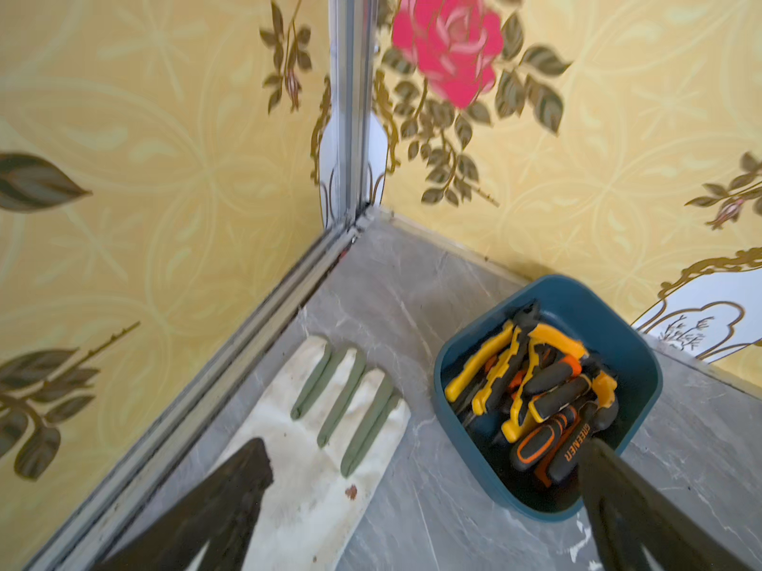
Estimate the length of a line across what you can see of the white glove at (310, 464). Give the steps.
Physical size ~ 13.4 cm
Edges: (239, 427), (371, 497)
Size in pixels = sqrt((371 - 239)**2 + (497 - 427)**2) = 149 px
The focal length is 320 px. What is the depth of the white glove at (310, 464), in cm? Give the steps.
Distance = focal length * physical size / size in pixels = 320 * 13.4 / 149 = 28.8 cm
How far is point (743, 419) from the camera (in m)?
0.405
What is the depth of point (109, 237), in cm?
22.2
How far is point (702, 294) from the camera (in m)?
0.413
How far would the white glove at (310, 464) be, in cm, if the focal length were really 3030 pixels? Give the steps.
Distance = focal length * physical size / size in pixels = 3030 * 13.4 / 149 = 272.5 cm
